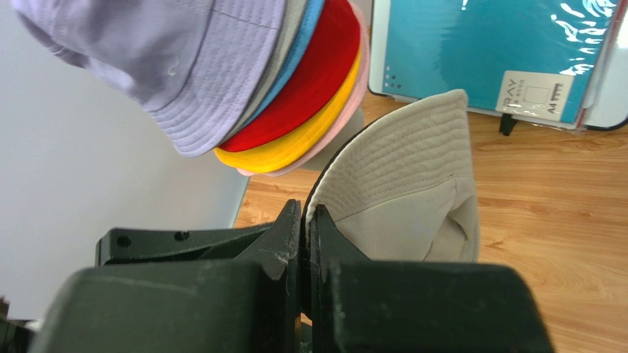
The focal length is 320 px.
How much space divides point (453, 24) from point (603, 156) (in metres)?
0.275

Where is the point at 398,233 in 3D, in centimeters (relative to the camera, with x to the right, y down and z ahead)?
(4.4, 2.9, 15.8)

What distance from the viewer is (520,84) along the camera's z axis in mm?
437

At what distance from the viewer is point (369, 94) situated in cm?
70.9

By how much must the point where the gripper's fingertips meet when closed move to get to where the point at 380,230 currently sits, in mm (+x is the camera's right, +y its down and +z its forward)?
(35, 10, 6)

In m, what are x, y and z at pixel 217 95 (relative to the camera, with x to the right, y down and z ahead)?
(-0.071, -0.061, 0.242)

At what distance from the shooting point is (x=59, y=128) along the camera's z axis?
60.0 centimetres

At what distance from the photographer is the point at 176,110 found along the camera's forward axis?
263 millimetres

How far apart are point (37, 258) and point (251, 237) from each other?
2.011 ft

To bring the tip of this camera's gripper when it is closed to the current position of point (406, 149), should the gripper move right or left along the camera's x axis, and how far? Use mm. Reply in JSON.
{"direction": "right", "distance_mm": 46}

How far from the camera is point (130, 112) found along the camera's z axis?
0.689 meters

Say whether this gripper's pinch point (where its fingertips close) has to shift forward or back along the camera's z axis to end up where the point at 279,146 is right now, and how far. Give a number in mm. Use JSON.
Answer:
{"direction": "forward", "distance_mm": 125}

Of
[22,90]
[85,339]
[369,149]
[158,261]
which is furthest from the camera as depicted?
[22,90]

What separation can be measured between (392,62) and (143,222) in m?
0.634

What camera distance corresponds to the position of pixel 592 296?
37.1 cm

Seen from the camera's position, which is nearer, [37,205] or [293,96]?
[293,96]

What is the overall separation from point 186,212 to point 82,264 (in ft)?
0.773

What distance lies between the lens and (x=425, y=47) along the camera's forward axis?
52.8cm

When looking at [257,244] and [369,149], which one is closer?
[257,244]

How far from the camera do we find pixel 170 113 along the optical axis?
0.269 m

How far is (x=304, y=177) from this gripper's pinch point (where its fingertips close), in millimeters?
586

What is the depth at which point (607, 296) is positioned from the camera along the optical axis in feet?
1.193

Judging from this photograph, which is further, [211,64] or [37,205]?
[37,205]

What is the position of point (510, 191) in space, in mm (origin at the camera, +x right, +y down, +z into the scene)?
(297, 24, 465)

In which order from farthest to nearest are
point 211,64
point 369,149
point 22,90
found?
point 22,90 > point 211,64 > point 369,149

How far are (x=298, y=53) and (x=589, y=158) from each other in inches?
17.02

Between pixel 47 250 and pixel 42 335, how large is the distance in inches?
29.36
